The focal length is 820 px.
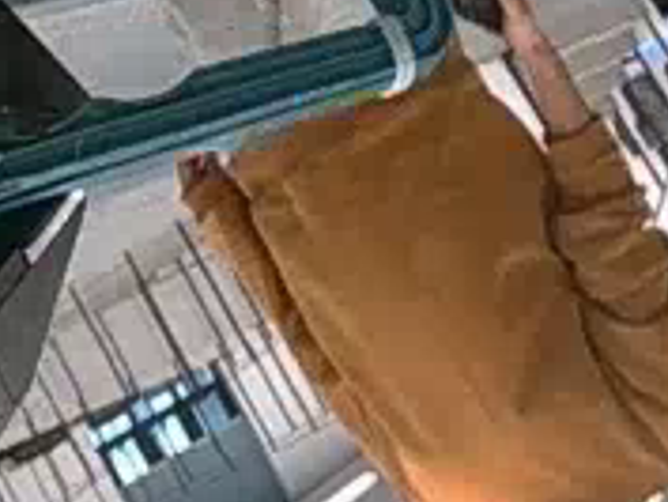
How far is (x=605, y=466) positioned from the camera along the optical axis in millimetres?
935

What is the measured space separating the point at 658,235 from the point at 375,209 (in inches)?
12.90

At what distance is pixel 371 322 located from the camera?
0.980 m

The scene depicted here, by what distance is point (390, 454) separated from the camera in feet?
3.548

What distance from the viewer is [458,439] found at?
38.65 inches

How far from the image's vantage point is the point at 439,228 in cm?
94.2

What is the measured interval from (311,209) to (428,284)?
16.7cm

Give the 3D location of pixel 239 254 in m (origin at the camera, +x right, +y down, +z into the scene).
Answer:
(-0.122, 0.003, 1.120)

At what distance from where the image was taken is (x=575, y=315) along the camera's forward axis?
939 mm

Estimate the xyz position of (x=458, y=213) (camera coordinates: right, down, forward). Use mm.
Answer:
(145, -44, 941)

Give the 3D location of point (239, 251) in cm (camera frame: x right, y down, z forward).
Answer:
(-12.2, -0.2, 111.7)

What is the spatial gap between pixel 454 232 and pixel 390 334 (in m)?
0.144

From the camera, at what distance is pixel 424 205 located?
94.5cm

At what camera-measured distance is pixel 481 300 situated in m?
0.937

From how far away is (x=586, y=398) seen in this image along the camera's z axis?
0.925 metres
